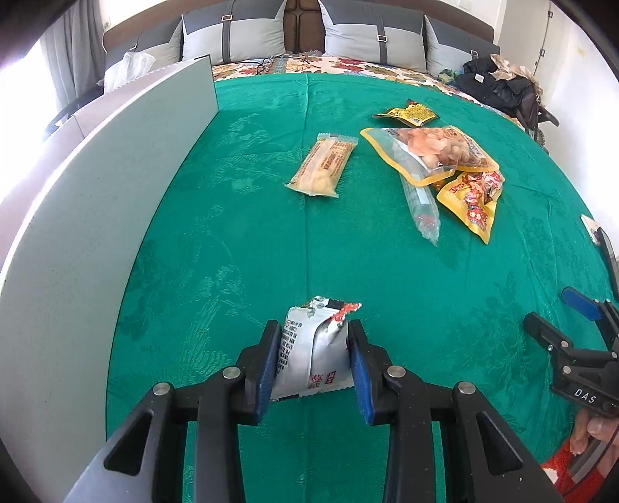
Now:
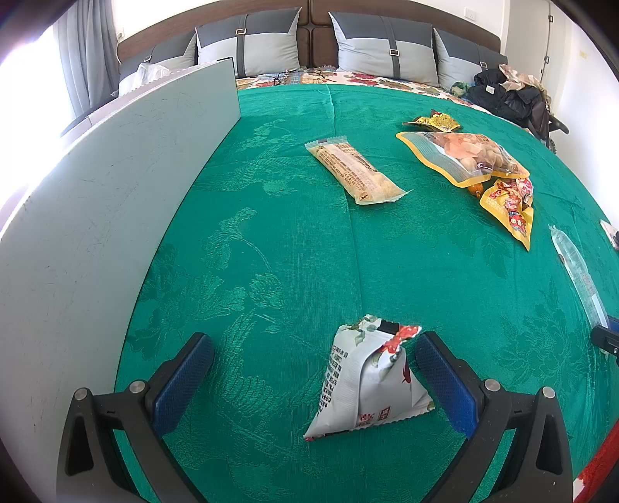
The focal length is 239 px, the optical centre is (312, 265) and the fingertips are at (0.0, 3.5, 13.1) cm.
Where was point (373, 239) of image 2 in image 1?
[324, 233]
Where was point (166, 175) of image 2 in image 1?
[146, 178]
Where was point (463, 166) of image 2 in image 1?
[424, 163]
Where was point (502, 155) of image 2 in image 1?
[469, 150]
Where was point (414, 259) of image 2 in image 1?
[361, 251]
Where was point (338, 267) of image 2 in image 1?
[290, 258]
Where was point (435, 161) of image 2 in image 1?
[396, 159]
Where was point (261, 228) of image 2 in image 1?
[227, 224]
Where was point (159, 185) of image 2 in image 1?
[140, 188]
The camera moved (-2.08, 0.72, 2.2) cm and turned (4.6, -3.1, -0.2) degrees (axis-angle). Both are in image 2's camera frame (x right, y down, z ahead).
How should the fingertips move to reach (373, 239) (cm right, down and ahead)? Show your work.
Same point in image 1: (324, 233)
Lens distortion: small
Without the rotation = (324, 233) rotated by (-4.6, 3.1, 0.2) degrees = (337, 252)
Parallax in x = 337 - 373 = -36 px
Pixels from centre = 337 - 312 = 25 px
Depth = (focal length * move right - pixels from centre * move ahead) / parallax = (239 * (-2.08) - 25 * 2.2) / (-36) = (-497.12 - 55) / (-36) = -552.12 / (-36) = 15.3 cm
Right of the camera = (x - centre x) * depth / focal length = (373 - 312) * 15.3 / 239 = 3.9 cm
Down from the camera = (y - centre y) * depth / focal length = (239 - 265) * 15.3 / 239 = -1.7 cm
From the fingertips = (right, down, depth) - fingertips = (3.9, -1.7, 15.3) - (0.0, 3.5, 13.1) = (3.9, -5.2, 2.2) cm
Between the fingers? no
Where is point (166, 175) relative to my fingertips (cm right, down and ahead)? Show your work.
Same point in image 1: (146, 178)
Lens distortion: too large to triangulate
Depth: about 14.7 cm
Right of the camera: about -11.1 cm
Down from the camera: about -6.9 cm
From the fingertips = (right, down, depth) - fingertips = (-11.1, -6.9, 14.7) - (0.0, 3.5, 13.1) = (-11.1, -10.4, 1.6) cm
Between the fingers? no
